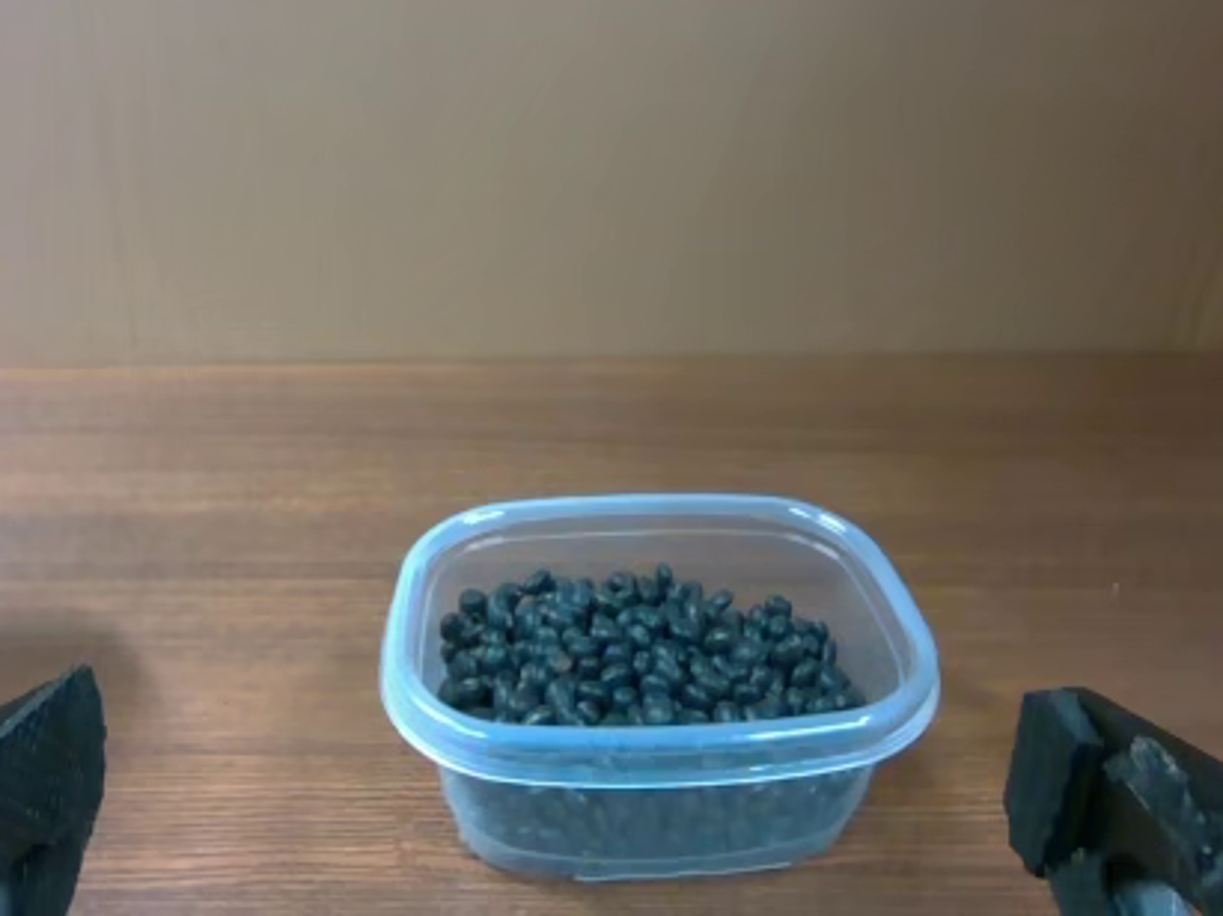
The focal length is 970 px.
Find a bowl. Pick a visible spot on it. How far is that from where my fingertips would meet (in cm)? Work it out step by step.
Where the fingertips would meet: pixel (571, 733), depth ≈ 9.5 cm
Bowl: pixel (587, 801), depth ≈ 25.6 cm
Forward = object depth − fingertip depth = 25.6 − 9.5 = 16.1 cm
Right of the fingertips ≈ 0.4 cm
Down from the fingertips ≈ 7.7 cm
Distance = √(forward² + right² + down²) = √(16.1² + 0.4² + 7.7²) = 17.9 cm
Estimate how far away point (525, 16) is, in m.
0.55
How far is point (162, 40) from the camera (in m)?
0.55
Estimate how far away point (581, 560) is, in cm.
34.6
